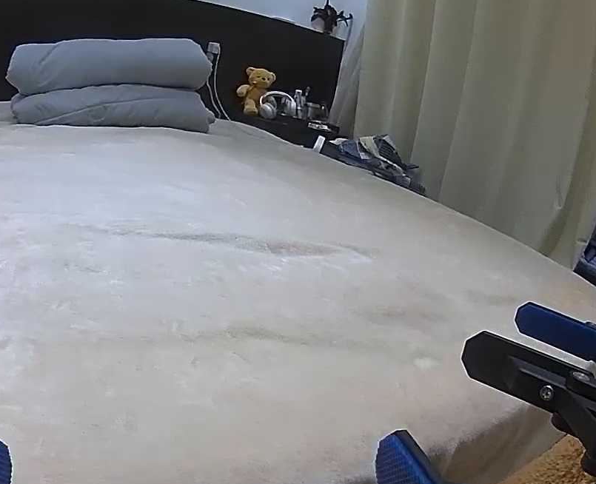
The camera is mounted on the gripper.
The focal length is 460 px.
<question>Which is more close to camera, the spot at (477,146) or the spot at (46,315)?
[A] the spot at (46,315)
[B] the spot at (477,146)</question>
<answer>[A]</answer>
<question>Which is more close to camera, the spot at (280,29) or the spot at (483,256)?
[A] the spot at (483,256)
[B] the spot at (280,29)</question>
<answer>[A]</answer>
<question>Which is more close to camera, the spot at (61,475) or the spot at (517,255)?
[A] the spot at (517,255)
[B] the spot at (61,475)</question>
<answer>[B]</answer>
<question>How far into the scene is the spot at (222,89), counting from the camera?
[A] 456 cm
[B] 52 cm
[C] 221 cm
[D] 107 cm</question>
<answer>[C]</answer>
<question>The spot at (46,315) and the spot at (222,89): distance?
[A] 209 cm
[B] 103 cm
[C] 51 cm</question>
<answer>[A]</answer>
